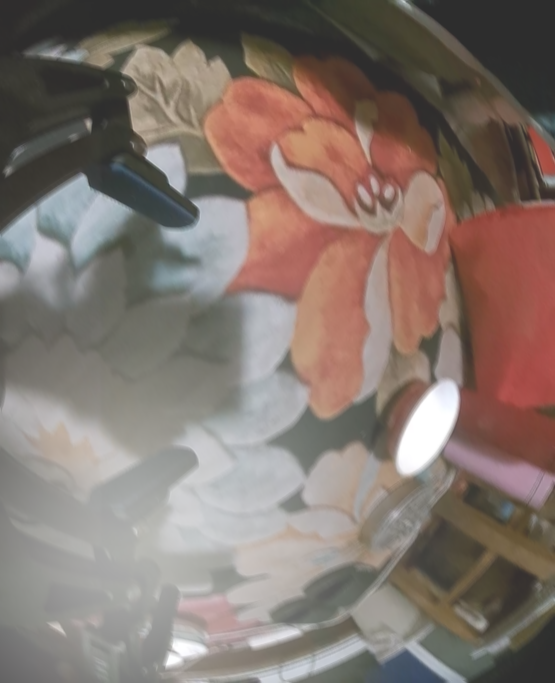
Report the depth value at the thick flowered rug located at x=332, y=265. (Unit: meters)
The thick flowered rug located at x=332, y=265 sits about 0.199 m away.
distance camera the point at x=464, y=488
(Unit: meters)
That's 0.472 m.
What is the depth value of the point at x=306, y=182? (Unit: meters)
Somewhere near 0.178 m.
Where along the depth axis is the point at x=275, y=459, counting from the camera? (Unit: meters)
About 0.214 m from the camera.
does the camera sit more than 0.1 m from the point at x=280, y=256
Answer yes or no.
yes
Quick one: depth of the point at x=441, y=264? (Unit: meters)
0.256 m, roughly.
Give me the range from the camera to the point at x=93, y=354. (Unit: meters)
About 0.146 m.
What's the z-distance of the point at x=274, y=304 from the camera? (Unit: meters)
Depth: 0.187 m.
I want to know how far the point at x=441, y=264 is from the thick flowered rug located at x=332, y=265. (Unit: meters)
Estimated: 0.167 m.
